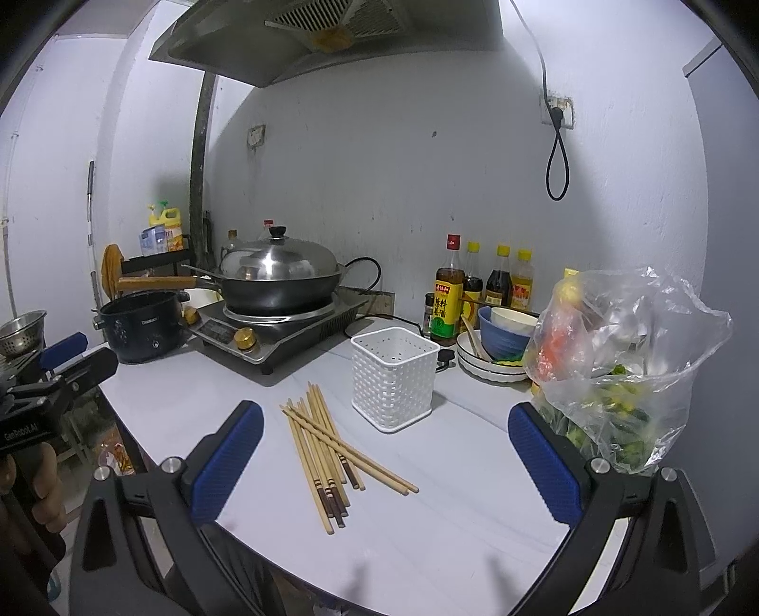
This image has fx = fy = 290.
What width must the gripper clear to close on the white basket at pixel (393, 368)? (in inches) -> 4.7 in
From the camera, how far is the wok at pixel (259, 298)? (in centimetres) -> 54.4 cm
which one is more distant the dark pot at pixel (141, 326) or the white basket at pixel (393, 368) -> The dark pot
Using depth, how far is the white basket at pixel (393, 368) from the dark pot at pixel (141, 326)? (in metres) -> 0.567 m
